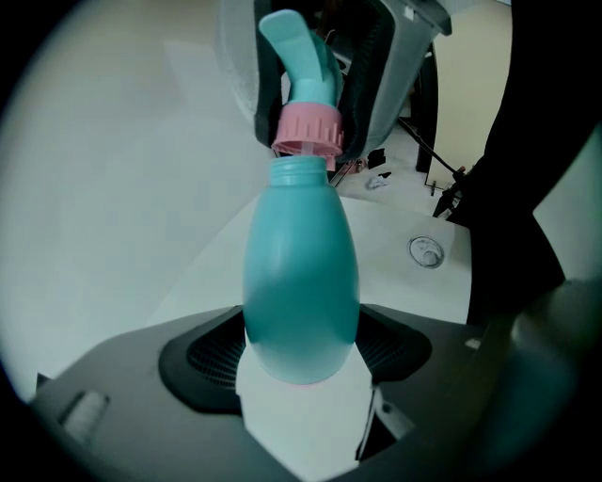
Query: For the log: distance between the cap near (426, 251) and the pink collar near (308, 129)? Use centimeters. Roughly is fine. Digits only.
Result: 25
Query: In this photo, does the point at (343, 171) lie less than 200 cm from the point the shot was taken from? Yes or no?
Result: Yes.
Query: How far away from the viewer does the cap near (426, 251) sit? Use centimeters. Roughly is fine. Digits only.
Result: 19
Query: What's the distance to the point at (419, 179) from the camera position? Use centimeters. Roughly is fine. Digits only.
Result: 124
Query: In terms of distance to the camera, which is greater: the pink collar near (308, 129) or the point at (198, 292)?
Result: point at (198, 292)
Query: How far apart, point to point, are the point at (419, 179) and the point at (388, 249)? Use centimeters. Roughly is fine. Digits only.
Result: 168
Query: Between the point at (343, 171) and the point at (198, 292), how far is it? Use centimeters. Roughly is fine. Digits only.
Result: 173
